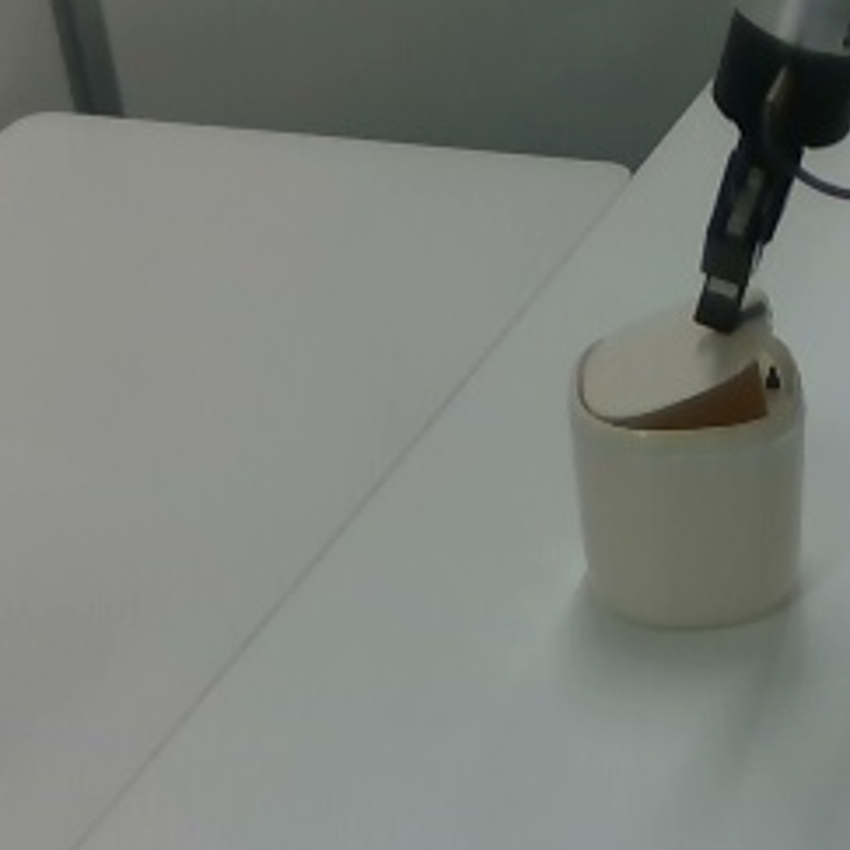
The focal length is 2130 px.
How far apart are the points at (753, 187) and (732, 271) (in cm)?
5.5
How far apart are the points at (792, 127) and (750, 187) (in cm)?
3.8
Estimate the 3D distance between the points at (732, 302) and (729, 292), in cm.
1.2
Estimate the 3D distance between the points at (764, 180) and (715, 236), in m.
0.037
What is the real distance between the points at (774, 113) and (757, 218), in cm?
6.5
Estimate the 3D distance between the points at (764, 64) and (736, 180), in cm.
6.1
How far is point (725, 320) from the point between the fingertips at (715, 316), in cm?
1.5
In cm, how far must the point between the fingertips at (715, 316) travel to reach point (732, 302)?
2.0
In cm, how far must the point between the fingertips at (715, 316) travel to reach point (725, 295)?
2.8
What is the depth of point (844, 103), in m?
1.055
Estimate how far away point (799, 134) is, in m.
1.059
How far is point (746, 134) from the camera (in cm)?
106.3
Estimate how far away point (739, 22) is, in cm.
105.4
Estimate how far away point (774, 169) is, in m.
1.070
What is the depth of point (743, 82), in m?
1.052
